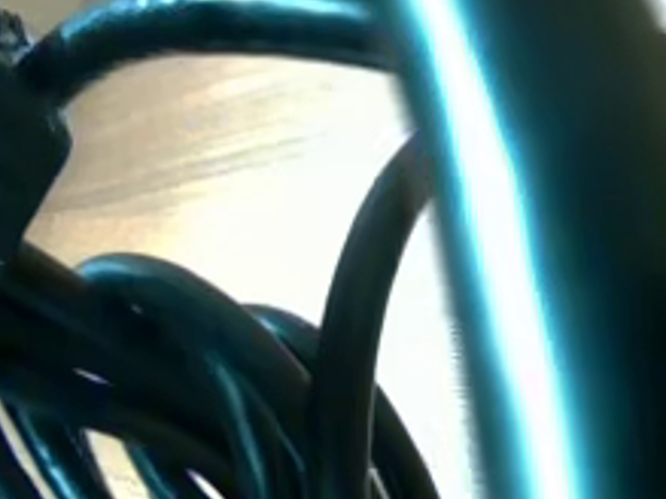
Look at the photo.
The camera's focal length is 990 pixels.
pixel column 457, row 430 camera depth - 39.9 cm
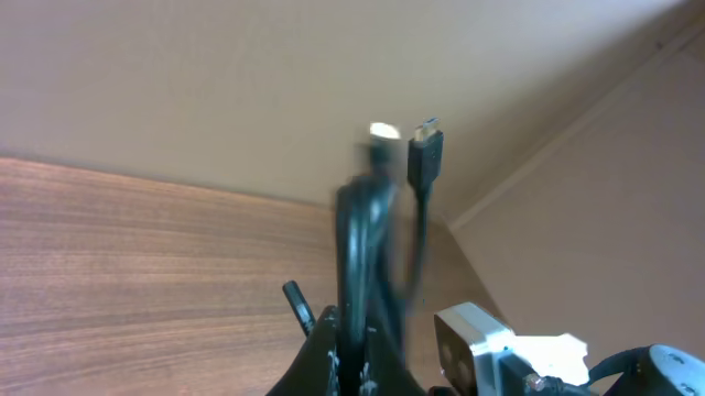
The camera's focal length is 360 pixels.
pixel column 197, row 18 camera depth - 40.3 cm
